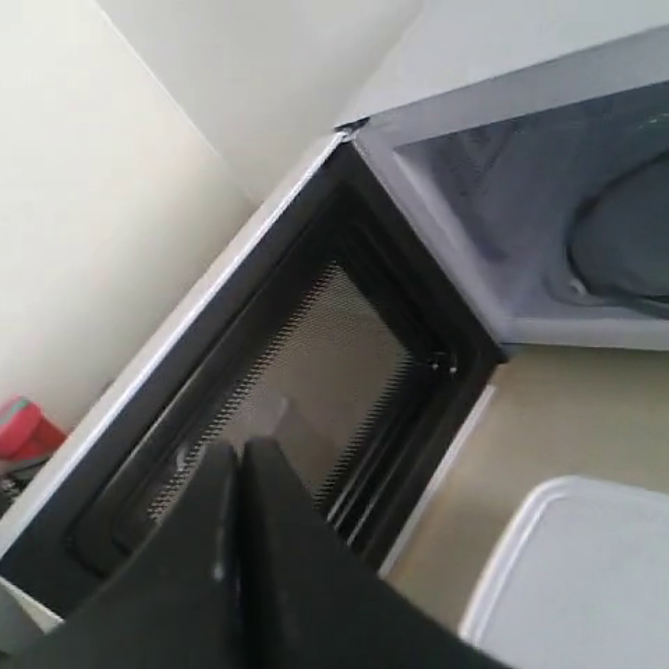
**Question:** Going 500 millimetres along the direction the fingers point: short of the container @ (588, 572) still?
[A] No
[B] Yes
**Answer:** [A]

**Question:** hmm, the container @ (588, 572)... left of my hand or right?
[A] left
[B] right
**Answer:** [B]

